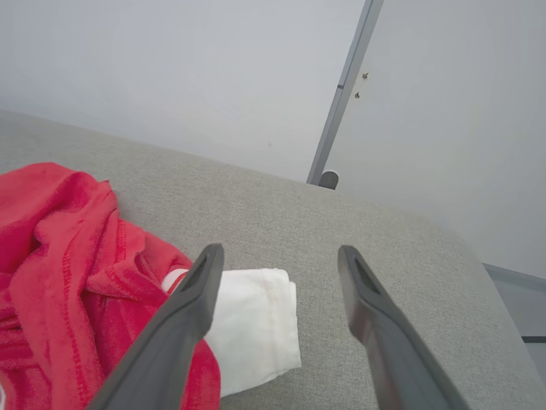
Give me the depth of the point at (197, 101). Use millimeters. 583
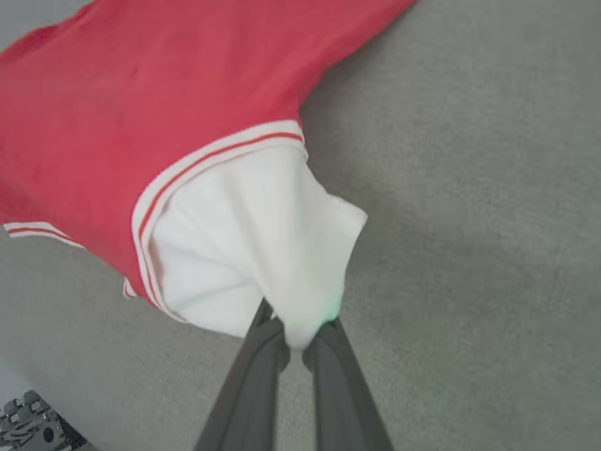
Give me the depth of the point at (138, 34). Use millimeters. 257
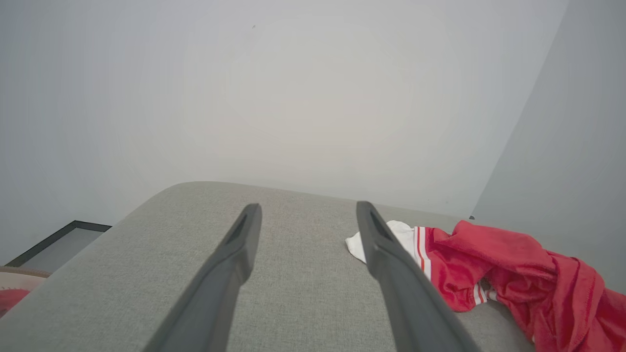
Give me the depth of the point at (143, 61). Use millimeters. 591
